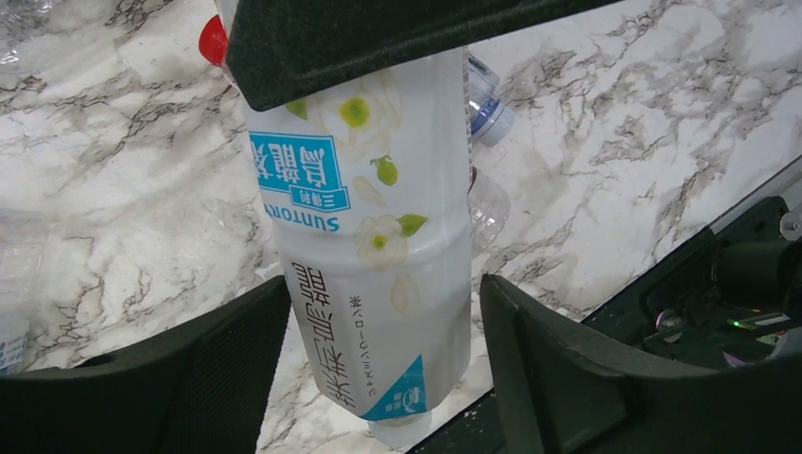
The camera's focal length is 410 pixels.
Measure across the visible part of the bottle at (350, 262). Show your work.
Real size ≈ 5.6 cm
Edges: (285, 275), (469, 239)
Apparent size = √((469 − 285)² + (275 − 239)²) = 187 px
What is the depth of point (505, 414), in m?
0.118
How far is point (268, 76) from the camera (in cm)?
8.2
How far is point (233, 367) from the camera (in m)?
0.097
